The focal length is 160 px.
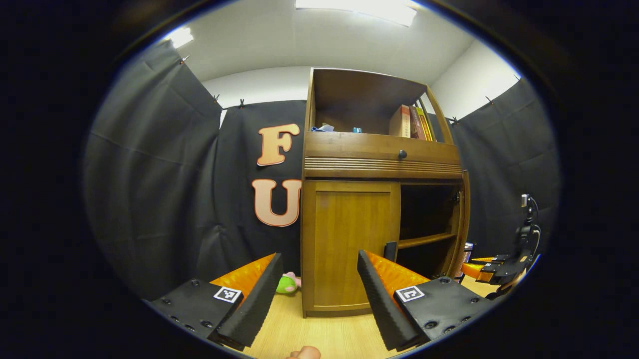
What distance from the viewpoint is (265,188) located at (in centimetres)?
96.9

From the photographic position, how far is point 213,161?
87.6 cm

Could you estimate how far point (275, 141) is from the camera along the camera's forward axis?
102.9 centimetres

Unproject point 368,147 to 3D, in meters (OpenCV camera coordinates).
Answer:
(0.149, -0.115, 0.450)

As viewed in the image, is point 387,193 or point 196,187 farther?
point 196,187

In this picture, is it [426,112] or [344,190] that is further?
[426,112]

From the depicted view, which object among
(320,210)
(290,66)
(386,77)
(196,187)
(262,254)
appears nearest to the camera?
(320,210)

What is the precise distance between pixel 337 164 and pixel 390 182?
16.5cm

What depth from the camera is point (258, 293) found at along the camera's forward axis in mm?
74

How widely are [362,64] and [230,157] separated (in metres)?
2.162

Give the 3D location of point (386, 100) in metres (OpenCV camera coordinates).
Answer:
(0.393, -0.535, 0.754)

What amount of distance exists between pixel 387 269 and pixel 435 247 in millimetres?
672

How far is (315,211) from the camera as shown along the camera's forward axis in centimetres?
42.1

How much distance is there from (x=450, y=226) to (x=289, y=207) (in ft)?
2.842

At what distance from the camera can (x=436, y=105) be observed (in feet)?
1.750

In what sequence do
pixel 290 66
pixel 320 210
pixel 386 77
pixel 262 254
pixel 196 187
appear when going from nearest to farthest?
pixel 320 210 < pixel 386 77 < pixel 196 187 < pixel 262 254 < pixel 290 66

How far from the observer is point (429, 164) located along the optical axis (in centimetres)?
43.5

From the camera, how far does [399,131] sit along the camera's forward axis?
67.8cm

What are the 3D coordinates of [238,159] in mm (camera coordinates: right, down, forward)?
(-550, -172, 994)

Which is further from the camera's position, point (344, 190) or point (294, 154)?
point (294, 154)

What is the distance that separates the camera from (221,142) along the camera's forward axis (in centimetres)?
96.2

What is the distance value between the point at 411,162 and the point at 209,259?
112.0cm

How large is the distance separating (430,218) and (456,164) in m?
0.315
